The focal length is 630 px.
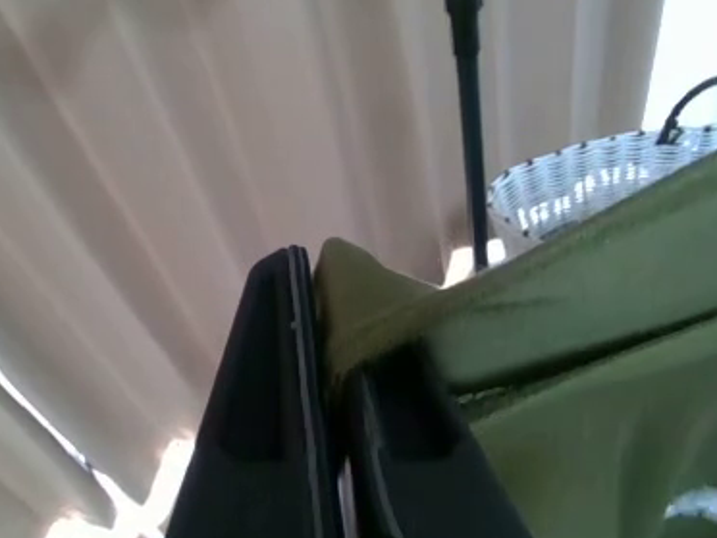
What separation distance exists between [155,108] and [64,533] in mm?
814

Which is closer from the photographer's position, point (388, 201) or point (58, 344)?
point (58, 344)

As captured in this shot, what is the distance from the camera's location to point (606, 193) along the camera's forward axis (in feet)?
3.270

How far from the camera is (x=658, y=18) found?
1.331 metres

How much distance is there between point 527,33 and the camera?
3.735ft

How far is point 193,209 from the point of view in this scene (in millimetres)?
870

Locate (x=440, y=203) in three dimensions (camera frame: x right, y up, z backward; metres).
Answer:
(0.148, 0.124, -1.232)

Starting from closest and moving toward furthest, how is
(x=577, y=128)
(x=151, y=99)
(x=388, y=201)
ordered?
(x=151, y=99), (x=388, y=201), (x=577, y=128)

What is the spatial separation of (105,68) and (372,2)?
396 mm

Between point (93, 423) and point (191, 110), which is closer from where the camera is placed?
point (191, 110)

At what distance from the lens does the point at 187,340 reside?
1009mm

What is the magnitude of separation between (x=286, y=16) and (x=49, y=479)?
31.35 inches

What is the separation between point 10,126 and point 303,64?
0.402 m

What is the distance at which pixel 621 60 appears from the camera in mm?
1346

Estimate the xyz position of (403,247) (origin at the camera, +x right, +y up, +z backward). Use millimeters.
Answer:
(81, 41, -1239)

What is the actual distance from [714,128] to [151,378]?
2.958ft

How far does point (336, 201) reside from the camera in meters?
1.061

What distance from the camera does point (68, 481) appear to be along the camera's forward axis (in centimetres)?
97.4

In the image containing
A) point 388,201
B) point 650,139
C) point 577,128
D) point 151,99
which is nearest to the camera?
point 151,99

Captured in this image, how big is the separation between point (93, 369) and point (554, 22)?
97.8 centimetres

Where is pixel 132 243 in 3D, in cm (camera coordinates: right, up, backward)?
(-32.1, 3.7, -85.7)

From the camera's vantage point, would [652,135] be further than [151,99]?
Yes

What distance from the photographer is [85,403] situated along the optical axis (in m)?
0.945
